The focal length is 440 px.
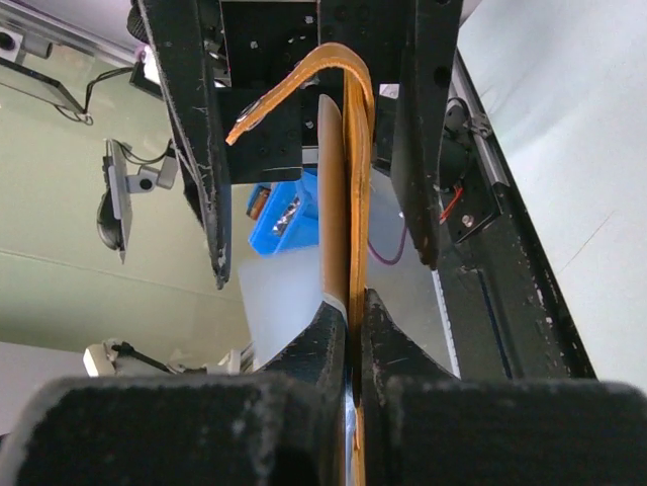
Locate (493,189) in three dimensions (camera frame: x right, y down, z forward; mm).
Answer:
(196, -61, 486)

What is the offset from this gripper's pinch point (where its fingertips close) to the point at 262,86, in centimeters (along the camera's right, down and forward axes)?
(-3.9, -9.1, 5.9)

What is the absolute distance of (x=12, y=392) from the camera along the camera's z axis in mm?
1654

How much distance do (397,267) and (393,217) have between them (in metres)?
0.087

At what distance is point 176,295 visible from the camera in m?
1.721

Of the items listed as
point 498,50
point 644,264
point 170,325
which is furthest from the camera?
point 170,325

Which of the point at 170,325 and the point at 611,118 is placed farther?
the point at 170,325

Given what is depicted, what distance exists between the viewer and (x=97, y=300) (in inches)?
67.08

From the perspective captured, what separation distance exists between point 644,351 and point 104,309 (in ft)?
5.934

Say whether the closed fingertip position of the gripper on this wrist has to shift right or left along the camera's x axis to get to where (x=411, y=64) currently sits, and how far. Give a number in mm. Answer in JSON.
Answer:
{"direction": "right", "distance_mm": 27}

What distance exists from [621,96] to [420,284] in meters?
0.302

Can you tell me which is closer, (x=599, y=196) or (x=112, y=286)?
(x=599, y=196)

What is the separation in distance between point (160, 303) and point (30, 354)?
0.558 meters

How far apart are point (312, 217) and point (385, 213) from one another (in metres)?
0.120

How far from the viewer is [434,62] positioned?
17.8cm

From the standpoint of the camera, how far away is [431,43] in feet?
0.580

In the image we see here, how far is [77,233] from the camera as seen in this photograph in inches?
58.74

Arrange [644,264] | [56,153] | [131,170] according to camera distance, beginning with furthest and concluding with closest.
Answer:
[56,153] > [131,170] > [644,264]

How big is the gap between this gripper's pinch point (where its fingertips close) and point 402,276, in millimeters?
465

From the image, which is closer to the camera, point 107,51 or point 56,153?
point 107,51

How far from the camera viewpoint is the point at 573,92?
1.399 ft

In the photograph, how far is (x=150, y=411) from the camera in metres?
0.034

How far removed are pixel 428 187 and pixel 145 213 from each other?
1.432 m

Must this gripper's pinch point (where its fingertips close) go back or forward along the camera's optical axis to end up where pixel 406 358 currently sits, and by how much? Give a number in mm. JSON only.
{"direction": "back", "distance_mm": 65}

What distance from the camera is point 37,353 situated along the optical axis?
5.930 feet

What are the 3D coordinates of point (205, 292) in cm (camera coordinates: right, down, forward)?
(-45.3, 19.1, 172.5)

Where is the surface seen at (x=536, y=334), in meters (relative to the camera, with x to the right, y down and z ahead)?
(0.197, 0.085, 0.388)
